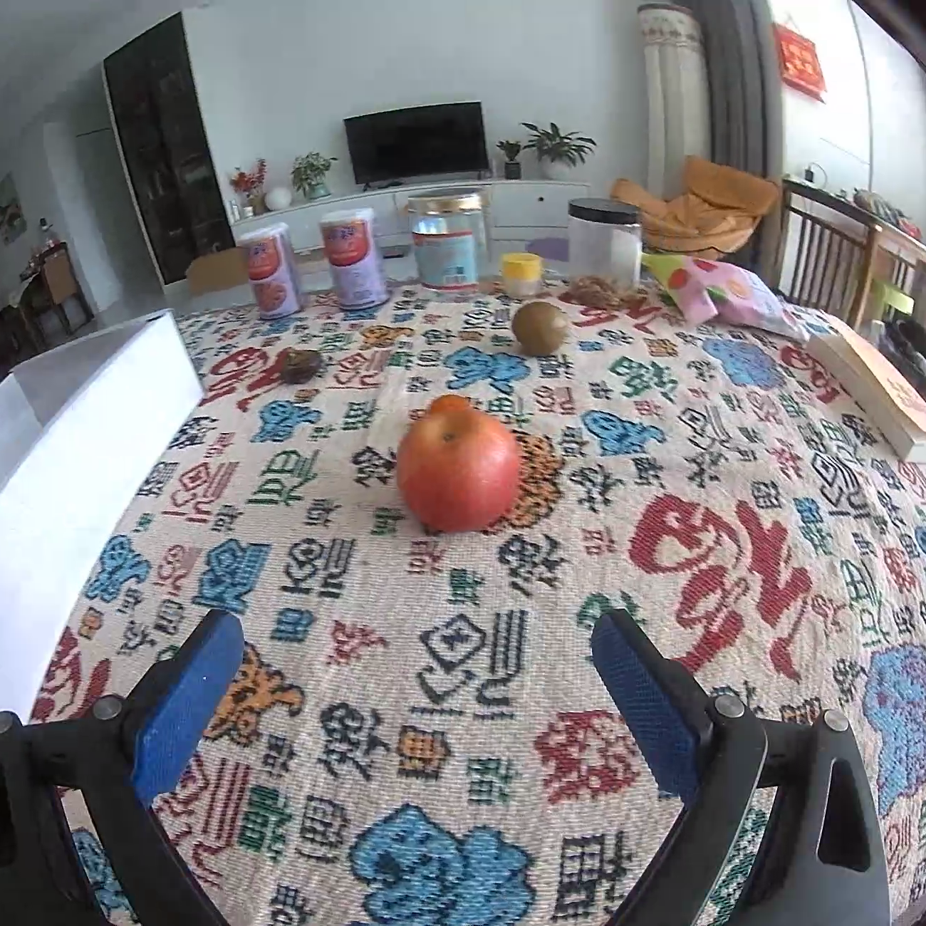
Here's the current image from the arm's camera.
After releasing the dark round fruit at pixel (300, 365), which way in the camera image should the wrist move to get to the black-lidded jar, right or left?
right

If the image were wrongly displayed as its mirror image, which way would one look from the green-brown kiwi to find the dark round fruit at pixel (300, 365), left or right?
right

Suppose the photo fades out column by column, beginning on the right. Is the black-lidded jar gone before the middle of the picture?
yes

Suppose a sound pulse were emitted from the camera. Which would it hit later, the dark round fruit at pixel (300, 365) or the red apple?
the dark round fruit

